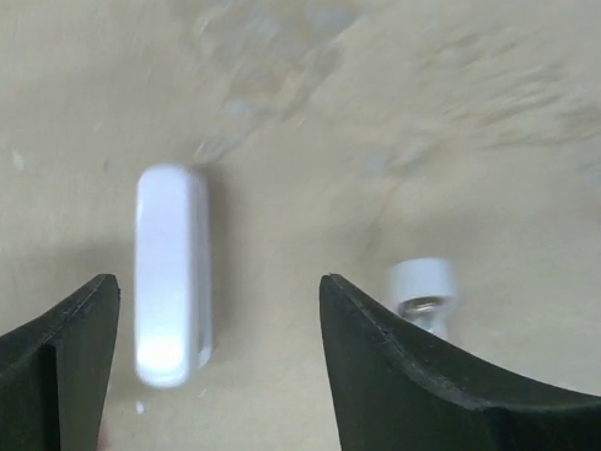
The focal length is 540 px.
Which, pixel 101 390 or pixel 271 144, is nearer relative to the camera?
pixel 101 390

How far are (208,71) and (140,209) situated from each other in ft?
0.285

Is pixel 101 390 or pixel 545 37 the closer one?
pixel 101 390

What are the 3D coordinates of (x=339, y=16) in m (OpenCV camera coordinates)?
(0.019, -0.107, 0.279)

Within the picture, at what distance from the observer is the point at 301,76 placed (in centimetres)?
28.1

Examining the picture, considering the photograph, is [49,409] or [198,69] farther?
[198,69]

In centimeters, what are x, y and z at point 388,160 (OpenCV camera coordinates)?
(4.4, -3.3, 28.1)

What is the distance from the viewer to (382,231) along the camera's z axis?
0.282 m

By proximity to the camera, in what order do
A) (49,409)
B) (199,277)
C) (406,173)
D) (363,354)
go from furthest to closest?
(406,173) → (199,277) → (363,354) → (49,409)

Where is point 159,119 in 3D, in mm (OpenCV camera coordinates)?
(-77, -57, 283)

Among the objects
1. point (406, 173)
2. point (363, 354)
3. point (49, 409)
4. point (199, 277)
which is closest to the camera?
point (49, 409)

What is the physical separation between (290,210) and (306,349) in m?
0.074

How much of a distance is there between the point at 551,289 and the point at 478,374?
0.720 feet

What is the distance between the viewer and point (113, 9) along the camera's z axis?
28.2 centimetres

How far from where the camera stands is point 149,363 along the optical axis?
0.237 m

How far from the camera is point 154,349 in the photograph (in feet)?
0.781

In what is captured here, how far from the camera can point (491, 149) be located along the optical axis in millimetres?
279

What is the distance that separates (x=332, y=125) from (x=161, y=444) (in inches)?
7.78

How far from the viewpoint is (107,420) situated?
29.0 centimetres

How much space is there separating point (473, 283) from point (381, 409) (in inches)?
7.90

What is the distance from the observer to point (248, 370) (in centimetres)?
28.7

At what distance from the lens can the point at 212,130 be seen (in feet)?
0.927
